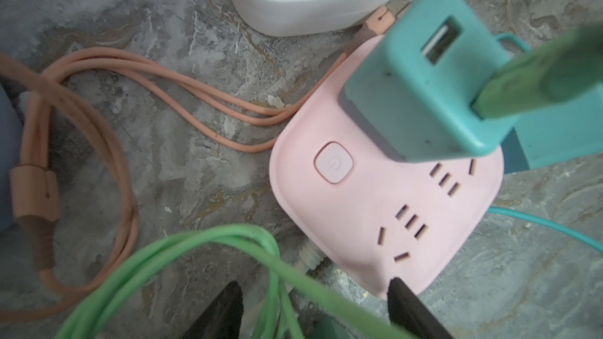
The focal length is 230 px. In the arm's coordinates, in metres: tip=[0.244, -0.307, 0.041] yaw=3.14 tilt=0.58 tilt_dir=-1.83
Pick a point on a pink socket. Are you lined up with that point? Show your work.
Pink socket: pixel (364, 207)
Spot straight below the gripper: (303, 265)
Offset right in the image ≈ 0.023 m
Offset up in the image ≈ 0.032 m
Image right, in the arm's axes = (cos(yaw), sin(yaw)) = (cos(3.14), sin(3.14)) = (-1.000, 0.002)
Image up, in the arm's axes = (-sin(yaw), cos(yaw)) = (-0.002, -1.000)
Move = offset right × image right + offset up × image up = 0.023 × (-1.000, 0.002) + 0.032 × (-0.002, -1.000) = (-0.023, -0.032) m
Goal = tip + move = (0.244, -0.307) + (-0.023, -0.032) = (0.221, -0.339) m
Distance to move = √((-0.023)² + (-0.032)²) = 0.039 m
Lined up (within 0.02 m)? 0.039 ≥ 0.02, so no
